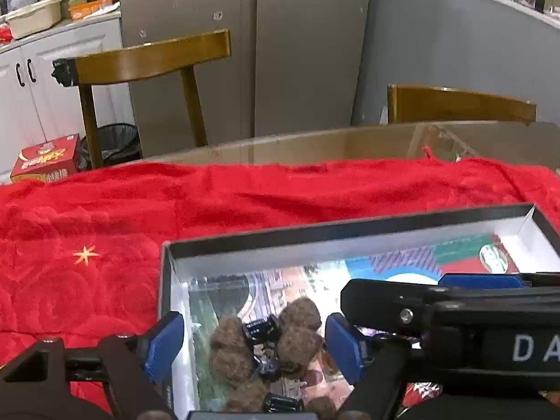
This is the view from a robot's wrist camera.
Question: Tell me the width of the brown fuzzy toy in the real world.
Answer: ~1.8 centimeters.

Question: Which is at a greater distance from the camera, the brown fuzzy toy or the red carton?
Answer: The red carton.

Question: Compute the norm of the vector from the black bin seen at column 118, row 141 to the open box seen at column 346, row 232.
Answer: ~135.0 centimeters.

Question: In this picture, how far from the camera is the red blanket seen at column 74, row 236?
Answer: ~24.9 centimeters.

